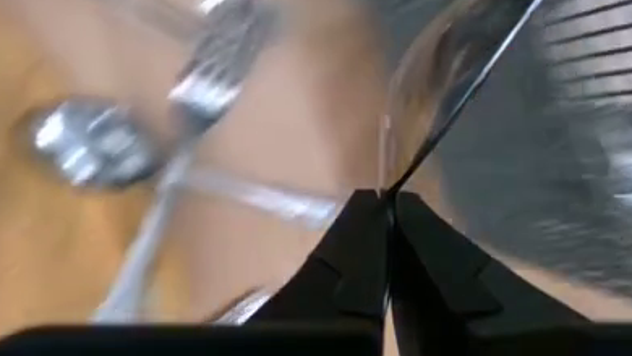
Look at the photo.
Operator: Answer this for the image: the point at 256,267 closer to the camera than the point at 508,114? Reply YES or NO.
Robot: NO
Operator: How far would I have to move to get from the point at 177,250 to the point at 508,114 in a straight line? Roughly is fine. Spell it out.
Robot: one hundred sixty-eight millimetres
Operator: Camera distance of the point at 337,266? Roughly is fine. Spell it out.
Robot: seventy-four millimetres
Operator: Now find how far the point at 256,267 is from the point at 174,133. Roughly is fine. Spell it out.
Robot: eighty millimetres
Operator: How far does the point at 174,133 lie from the point of view of this shot? Roughly is fine. Spell it out.
Robot: two hundred fifty-nine millimetres
